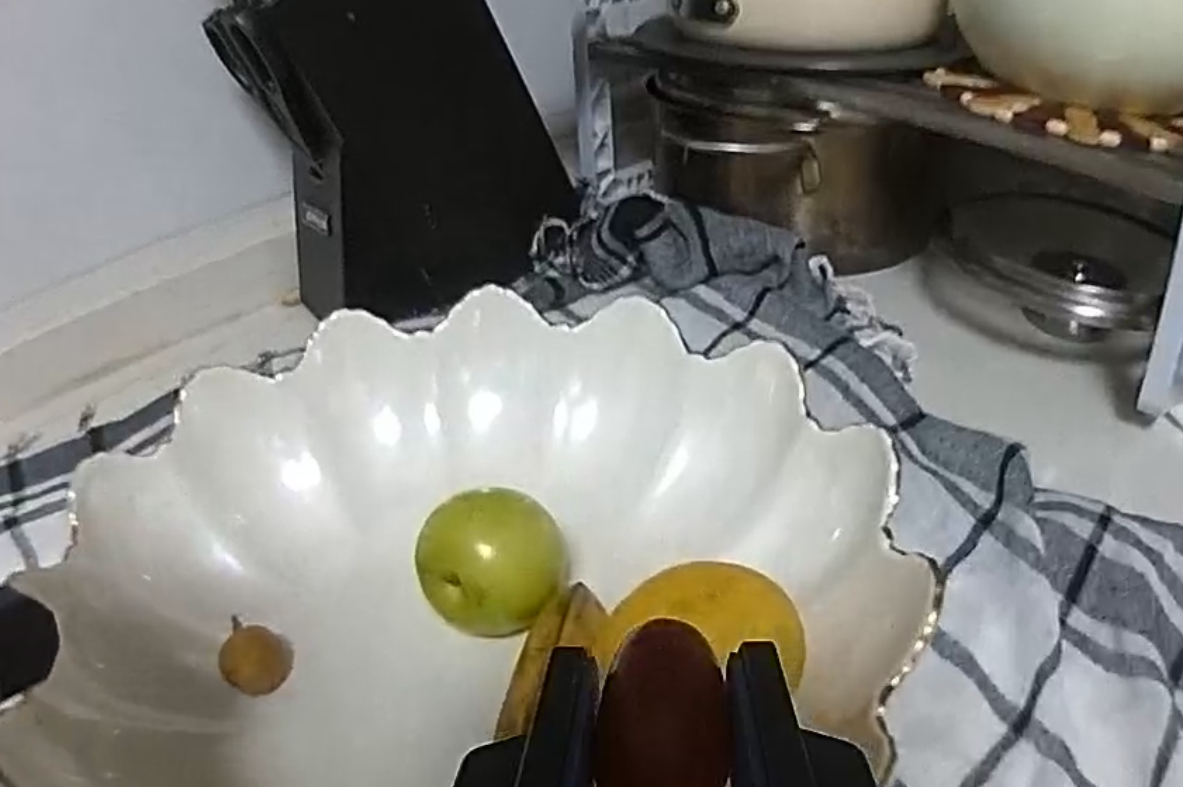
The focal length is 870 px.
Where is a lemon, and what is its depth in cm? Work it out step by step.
Location: (727, 602)
Edge pixels: (612, 612), (804, 628)
Span in the image = √((804 − 612)² + (628 − 612)²) = 193 px
True span ≈ 5.1 cm
Depth = focal length × true span ÷ span in the image = 870 × 5.1 ÷ 193 = 23.0 cm
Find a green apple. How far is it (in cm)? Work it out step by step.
Location: (493, 551)
Edge pixels: (437, 507), (539, 610)
Span in the image = √((539 − 437)² + (610 − 507)²) = 145 px
True span ≈ 4.6 cm
Depth = focal length × true span ÷ span in the image = 870 × 4.6 ÷ 145 = 27.6 cm
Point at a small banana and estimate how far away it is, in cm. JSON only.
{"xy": [571, 620], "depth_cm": 25.6}
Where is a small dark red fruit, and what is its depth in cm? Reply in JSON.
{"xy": [664, 721], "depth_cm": 11.1}
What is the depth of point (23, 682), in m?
0.137
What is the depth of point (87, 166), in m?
0.414
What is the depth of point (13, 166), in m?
0.383
